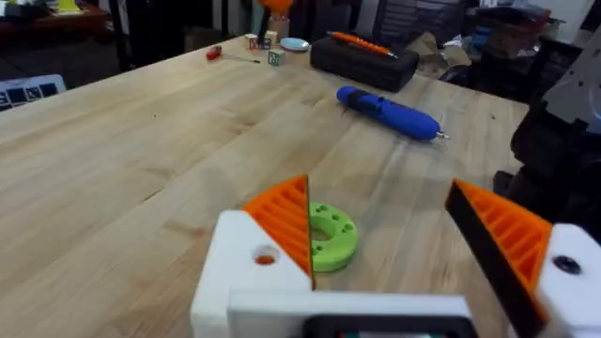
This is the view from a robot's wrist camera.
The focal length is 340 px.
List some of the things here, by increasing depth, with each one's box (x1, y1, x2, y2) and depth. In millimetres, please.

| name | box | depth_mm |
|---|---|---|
| green plastic ring | [310, 203, 358, 272] | 345 |
| blue electric screwdriver | [336, 86, 448, 140] | 584 |
| black case | [310, 37, 419, 92] | 796 |
| wooden letter block | [268, 50, 285, 66] | 809 |
| red screwdriver | [207, 45, 260, 64] | 810 |
| orange pen | [327, 32, 398, 58] | 818 |
| wooden letter block | [244, 34, 257, 50] | 886 |
| light blue dish | [280, 38, 311, 52] | 933 |
| black mesh chair | [372, 0, 466, 47] | 1577 |

